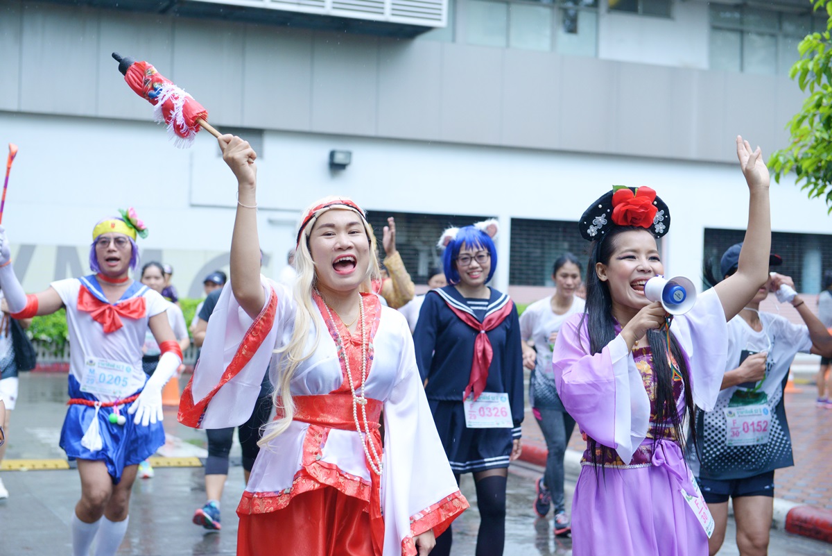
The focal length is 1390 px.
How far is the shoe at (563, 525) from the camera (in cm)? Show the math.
Edges: (562, 510), (561, 536)
Actual size across the line of sight ≈ 14.2 cm
Size in pixels = √((562 - 561)² + (536 - 510)²) = 26 px
Depth = focal length × actual size / size in pixels = 1390 × 14.2 / 26 = 759.2 cm
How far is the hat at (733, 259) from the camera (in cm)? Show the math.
Edges: (720, 272), (781, 257)
Actual size across the line of sight ≈ 24.2 cm
Size in pixels = √((781 - 720)² + (272 - 257)²) = 63 px
Depth = focal length × actual size / size in pixels = 1390 × 24.2 / 63 = 533.9 cm
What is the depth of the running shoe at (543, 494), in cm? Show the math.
Edges: (543, 478), (539, 516)
Actual size across the line of sight ≈ 23.7 cm
Size in pixels = √((543 - 539)² + (516 - 478)²) = 38 px
Depth = focal length × actual size / size in pixels = 1390 × 23.7 / 38 = 866.9 cm
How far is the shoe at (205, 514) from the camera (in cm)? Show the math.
Edges: (192, 520), (221, 520)
Actual size across the line of sight ≈ 15.8 cm
Size in pixels = 221 - 192 = 29 px
Depth = focal length × actual size / size in pixels = 1390 × 15.8 / 29 = 757.3 cm
